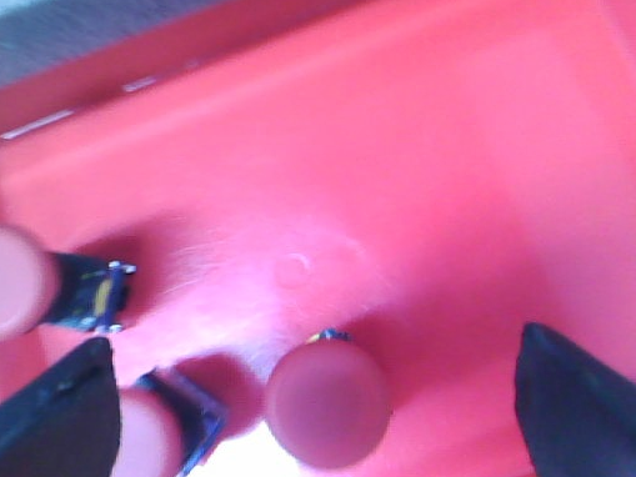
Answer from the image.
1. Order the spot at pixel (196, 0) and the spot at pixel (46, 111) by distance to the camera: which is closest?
The spot at pixel (196, 0)
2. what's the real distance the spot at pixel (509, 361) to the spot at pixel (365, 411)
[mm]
98 mm
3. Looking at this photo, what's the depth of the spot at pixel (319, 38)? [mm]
274 mm
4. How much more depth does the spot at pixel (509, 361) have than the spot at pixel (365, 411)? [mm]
74 mm
